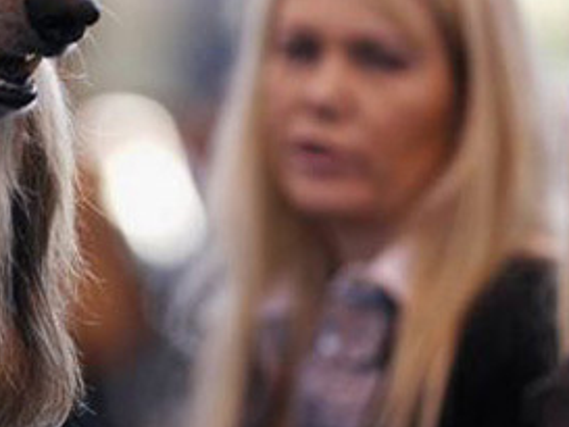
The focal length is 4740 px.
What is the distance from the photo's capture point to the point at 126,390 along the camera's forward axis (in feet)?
40.5

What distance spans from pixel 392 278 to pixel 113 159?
1123 centimetres

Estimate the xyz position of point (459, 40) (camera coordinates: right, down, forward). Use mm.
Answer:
(264, -260, 7132)

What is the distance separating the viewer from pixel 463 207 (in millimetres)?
6925

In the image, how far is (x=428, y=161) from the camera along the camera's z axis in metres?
7.15

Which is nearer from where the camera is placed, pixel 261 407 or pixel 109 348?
pixel 261 407

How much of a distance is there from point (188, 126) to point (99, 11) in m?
14.5

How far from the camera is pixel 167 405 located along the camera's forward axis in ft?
41.5

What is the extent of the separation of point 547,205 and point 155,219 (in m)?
9.96

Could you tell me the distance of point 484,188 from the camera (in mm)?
6905

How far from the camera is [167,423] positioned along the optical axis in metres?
12.7

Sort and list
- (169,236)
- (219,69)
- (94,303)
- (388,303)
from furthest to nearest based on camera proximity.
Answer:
1. (219,69)
2. (169,236)
3. (94,303)
4. (388,303)

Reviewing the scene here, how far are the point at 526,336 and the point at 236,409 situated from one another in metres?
0.66

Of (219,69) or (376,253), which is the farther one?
(219,69)

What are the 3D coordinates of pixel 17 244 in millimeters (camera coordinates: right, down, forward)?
(-237, 28, 4202)

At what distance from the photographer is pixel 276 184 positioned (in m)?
7.50

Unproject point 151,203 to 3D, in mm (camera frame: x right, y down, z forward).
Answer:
(-489, -38, 17358)

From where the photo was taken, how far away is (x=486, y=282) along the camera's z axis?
6801 mm

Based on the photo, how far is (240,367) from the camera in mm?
7289

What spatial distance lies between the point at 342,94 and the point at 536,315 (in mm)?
543

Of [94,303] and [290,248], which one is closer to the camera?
[290,248]

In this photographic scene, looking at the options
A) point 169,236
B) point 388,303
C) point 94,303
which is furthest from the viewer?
point 169,236

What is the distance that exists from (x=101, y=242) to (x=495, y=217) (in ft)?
12.0
